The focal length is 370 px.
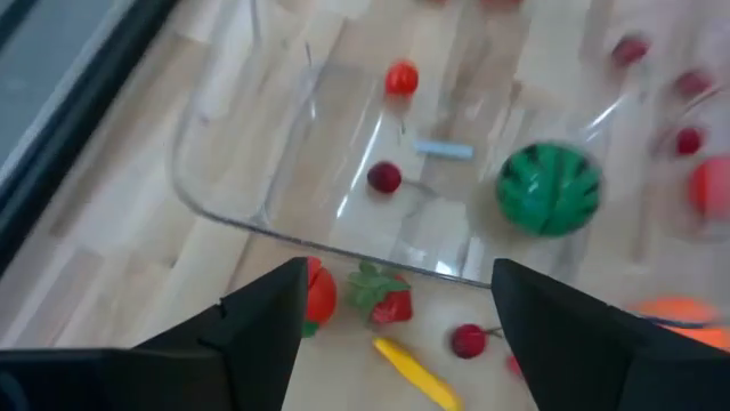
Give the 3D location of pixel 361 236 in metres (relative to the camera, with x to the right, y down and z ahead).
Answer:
(-0.005, 0.019, 0.258)

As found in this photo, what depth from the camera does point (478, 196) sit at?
271 millimetres

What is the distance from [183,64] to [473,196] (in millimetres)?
242

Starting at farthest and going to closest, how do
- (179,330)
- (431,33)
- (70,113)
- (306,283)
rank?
(431,33) > (70,113) > (306,283) > (179,330)

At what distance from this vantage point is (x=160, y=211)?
0.830 feet

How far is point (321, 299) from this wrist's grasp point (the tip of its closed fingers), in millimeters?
118

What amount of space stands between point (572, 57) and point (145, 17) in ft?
1.122

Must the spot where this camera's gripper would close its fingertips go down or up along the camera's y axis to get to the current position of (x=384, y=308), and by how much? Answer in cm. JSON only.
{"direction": "down", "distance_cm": 4.1}

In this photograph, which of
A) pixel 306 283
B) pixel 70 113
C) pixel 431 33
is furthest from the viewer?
pixel 431 33

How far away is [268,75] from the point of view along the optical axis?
28.4 centimetres

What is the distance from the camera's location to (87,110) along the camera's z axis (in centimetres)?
25.6

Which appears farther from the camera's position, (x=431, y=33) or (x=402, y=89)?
(x=431, y=33)

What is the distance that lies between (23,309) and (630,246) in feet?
1.363

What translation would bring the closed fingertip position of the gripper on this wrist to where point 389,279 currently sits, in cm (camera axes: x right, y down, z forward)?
(0.3, 2.4, 12.2)

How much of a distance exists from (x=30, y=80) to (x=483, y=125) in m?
0.337

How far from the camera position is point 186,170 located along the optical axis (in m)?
0.261

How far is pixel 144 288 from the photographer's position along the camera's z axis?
240mm

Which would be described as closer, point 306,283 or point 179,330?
point 179,330

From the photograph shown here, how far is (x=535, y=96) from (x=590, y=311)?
266 millimetres

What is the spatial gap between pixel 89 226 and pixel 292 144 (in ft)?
0.485

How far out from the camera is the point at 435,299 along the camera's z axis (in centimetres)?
25.1

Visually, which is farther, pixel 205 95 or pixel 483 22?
pixel 483 22

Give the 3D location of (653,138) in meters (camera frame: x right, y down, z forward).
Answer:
(0.229, -0.057, 0.294)

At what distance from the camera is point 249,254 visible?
250 millimetres

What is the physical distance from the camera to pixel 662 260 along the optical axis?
0.268 metres

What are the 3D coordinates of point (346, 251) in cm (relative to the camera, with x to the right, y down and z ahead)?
(-1.5, 2.9, 25.5)

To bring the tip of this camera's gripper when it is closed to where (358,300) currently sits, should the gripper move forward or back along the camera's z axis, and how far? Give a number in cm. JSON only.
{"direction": "forward", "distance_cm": 12.3}
